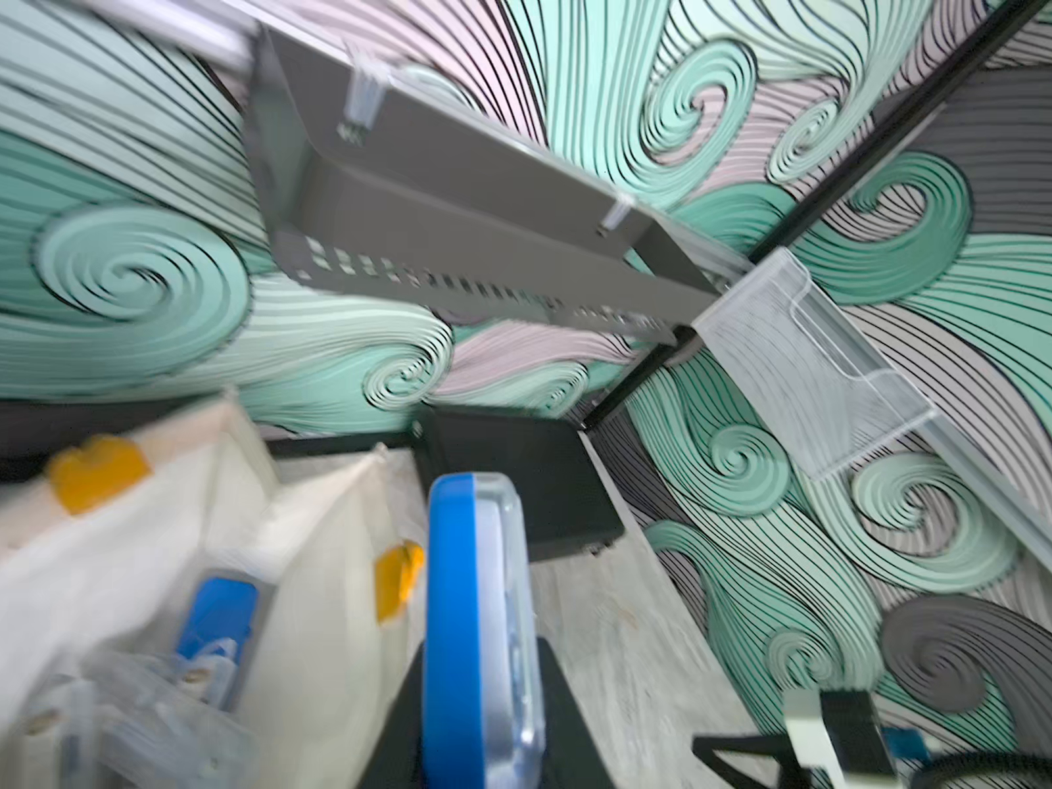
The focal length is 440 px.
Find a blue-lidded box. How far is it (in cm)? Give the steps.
Pixel: (480, 672)
Edge pixels: (426, 631), (534, 631)
Size in the image = 534 - 426 = 108 px
Real size ~ 1.8 cm
Distance = focal length * real size / size in the image = 440 * 1.8 / 108 = 7.3 cm
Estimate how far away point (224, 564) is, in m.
0.40
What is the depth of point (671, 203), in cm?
53.2
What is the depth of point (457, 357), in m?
0.60
